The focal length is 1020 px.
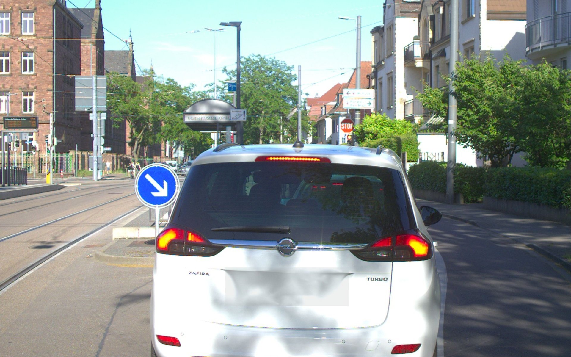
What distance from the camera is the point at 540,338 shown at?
30.1 feet

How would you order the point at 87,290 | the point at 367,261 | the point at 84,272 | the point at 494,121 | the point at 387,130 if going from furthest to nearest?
the point at 387,130 > the point at 494,121 > the point at 84,272 > the point at 87,290 > the point at 367,261

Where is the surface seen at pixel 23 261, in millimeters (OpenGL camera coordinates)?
(-3898, -1296, -15259)

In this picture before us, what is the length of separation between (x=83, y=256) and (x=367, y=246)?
35.4ft

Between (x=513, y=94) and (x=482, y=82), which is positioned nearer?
(x=513, y=94)

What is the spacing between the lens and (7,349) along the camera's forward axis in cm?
827

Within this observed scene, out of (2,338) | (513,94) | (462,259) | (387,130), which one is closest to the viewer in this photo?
(2,338)

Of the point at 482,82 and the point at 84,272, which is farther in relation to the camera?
the point at 482,82

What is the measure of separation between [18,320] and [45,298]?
1487 mm

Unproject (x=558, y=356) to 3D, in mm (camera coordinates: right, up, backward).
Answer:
(2266, -1487, -8397)

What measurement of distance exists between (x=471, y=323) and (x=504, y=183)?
2002cm

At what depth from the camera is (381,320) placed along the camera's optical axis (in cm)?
584

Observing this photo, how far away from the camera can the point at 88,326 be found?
9.50m

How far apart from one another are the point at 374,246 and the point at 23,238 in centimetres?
1485

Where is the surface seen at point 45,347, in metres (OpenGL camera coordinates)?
(-1.95, -1.40, -8.31)

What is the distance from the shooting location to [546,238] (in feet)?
67.5

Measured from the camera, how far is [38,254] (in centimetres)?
1627

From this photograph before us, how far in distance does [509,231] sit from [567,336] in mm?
13475

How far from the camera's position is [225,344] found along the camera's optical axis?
19.0 feet

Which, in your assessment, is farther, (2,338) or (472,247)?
(472,247)

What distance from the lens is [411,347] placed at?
5793mm

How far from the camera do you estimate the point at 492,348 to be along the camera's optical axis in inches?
343

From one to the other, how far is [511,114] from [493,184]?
13.7 feet
